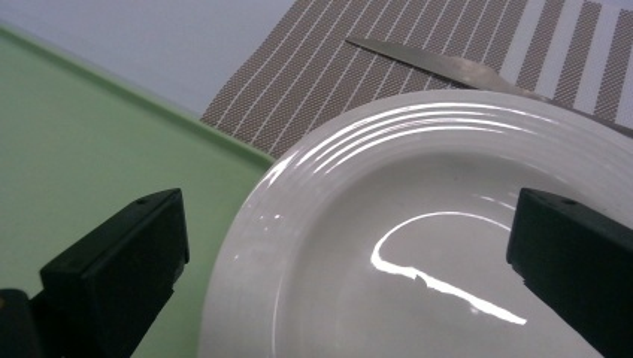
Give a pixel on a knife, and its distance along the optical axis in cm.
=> [439, 63], 20.7 centimeters
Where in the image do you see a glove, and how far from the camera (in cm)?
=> I can't answer that: there isn't a glove in the photo.
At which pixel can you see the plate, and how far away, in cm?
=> [417, 246], 15.5 centimeters
